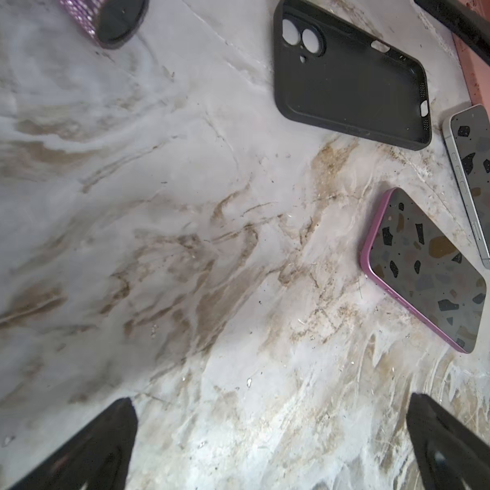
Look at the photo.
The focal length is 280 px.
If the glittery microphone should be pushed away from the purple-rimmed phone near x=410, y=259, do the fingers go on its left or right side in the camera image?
right
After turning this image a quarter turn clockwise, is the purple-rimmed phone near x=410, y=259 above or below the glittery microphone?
below
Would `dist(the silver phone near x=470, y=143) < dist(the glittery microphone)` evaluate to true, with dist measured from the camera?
no
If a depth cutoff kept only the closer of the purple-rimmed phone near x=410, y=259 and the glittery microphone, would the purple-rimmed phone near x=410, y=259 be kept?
no
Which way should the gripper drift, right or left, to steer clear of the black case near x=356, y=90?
left
